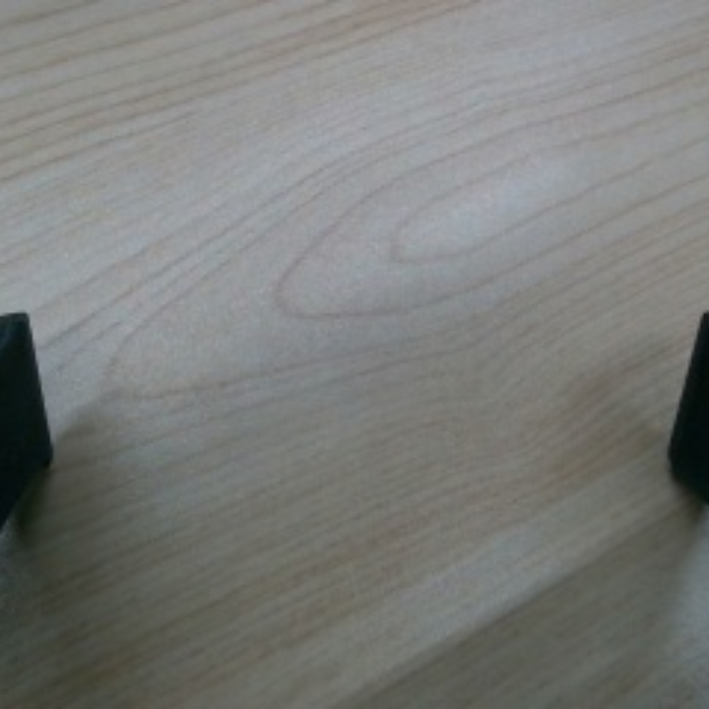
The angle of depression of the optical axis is 66 deg.
